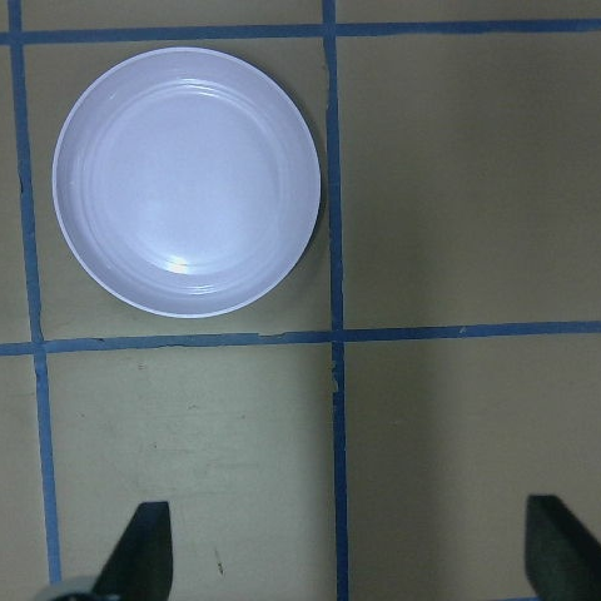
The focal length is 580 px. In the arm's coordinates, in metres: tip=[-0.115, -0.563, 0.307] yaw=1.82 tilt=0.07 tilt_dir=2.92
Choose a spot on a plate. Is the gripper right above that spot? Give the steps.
Plate: at (187, 178)
Where the gripper would land: (306, 353)
Gap right in the picture ≈ -0.091 m
Gap up in the picture ≈ 0.142 m
Picture right, in the arm's axes = (cos(yaw), sin(yaw)) = (cos(1.82), sin(1.82)) = (-0.247, 0.969)
Picture up, in the arm's axes = (-sin(yaw), cos(yaw)) = (-0.969, -0.247)
Move = gap right × picture right + gap up × picture up = -0.091 × (-0.247, 0.969) + 0.142 × (-0.969, -0.247) = (-0.115, -0.123) m
Target = tip + move = (-0.115, -0.563) + (-0.115, -0.123) = (-0.230, -0.686) m
Length of the move = √((-0.115)² + (-0.123)²) = 0.168 m
Lined up (within 0.02 m)? 0.168 ≥ 0.02, so no
